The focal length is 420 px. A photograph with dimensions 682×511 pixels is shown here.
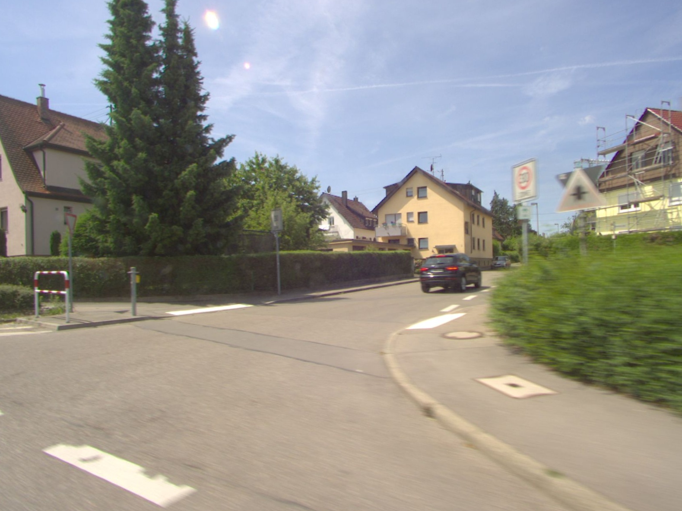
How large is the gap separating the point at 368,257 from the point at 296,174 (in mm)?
6382

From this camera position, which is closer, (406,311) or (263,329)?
(263,329)

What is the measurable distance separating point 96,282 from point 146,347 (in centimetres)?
1002

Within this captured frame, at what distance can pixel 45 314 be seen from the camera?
481 inches

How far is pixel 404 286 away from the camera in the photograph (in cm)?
2346

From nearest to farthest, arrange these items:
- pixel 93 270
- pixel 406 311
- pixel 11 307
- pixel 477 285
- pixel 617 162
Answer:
pixel 406 311 → pixel 11 307 → pixel 93 270 → pixel 477 285 → pixel 617 162

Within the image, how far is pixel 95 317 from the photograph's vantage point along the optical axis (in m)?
11.3

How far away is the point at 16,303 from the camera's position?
12.8m

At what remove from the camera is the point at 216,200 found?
1748cm

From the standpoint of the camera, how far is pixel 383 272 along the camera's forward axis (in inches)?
1045

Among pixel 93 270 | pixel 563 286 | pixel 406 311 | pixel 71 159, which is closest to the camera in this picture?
pixel 563 286

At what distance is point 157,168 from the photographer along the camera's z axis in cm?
1596

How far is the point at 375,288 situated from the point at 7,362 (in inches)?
663

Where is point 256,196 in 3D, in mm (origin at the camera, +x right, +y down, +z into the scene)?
(-4947, -3345, 25242)

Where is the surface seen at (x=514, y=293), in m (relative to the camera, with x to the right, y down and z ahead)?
(2.41, 0.50, 5.79)

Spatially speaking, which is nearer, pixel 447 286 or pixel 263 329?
pixel 263 329

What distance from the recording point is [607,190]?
31847mm

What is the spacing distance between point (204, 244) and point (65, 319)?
21.7 feet

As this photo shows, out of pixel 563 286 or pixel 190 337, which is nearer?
pixel 563 286

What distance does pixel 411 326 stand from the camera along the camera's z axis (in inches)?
351

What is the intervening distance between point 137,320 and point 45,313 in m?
3.10

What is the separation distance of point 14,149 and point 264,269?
17148mm

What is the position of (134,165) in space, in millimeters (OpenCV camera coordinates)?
(-7423, -3096, 15731)
